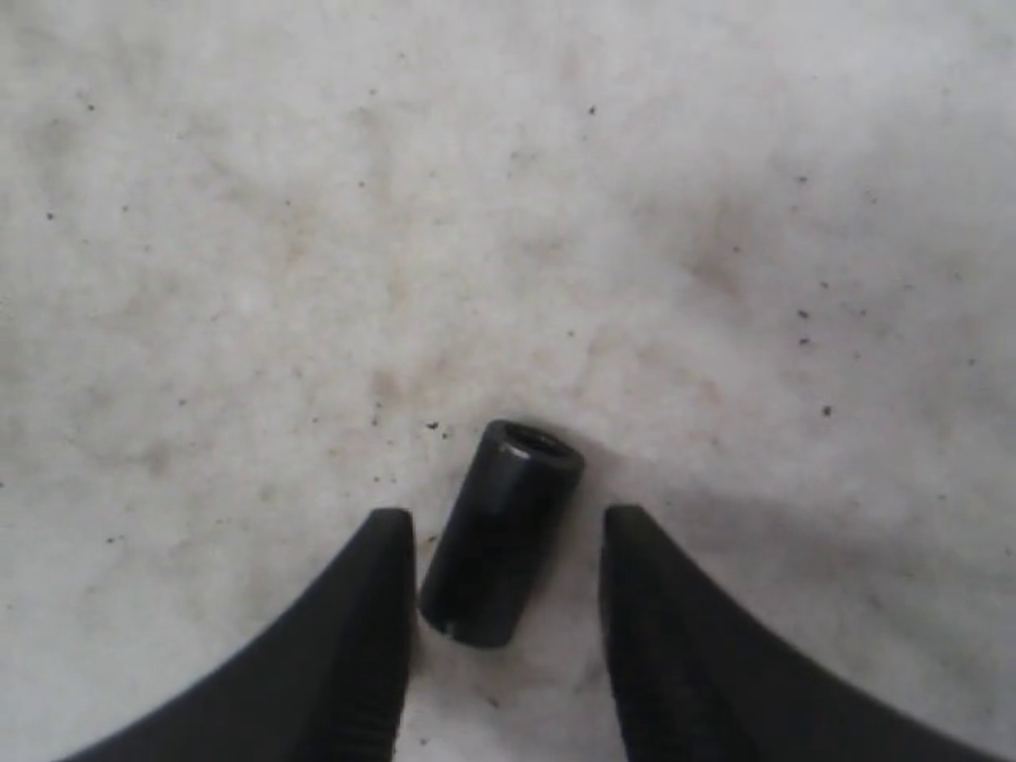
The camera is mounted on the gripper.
What gripper opening do I need for the loose sleeve in inches? Format: JSON
Answer: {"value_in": 0.7}
Determine the length of the loose sleeve. (in inches) Format: JSON
Answer: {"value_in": 1.5}
What's the spatial distance between the counter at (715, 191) and the loose sleeve at (500, 559) in inches? Format: JSON
Answer: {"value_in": 2.8}
depth from camera for the loose sleeve
(in inches) Format: JSON
Answer: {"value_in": 5.0}
Tell me the distance from the viewpoint to the counter. (in inches) Format: JSON
Answer: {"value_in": 5.1}
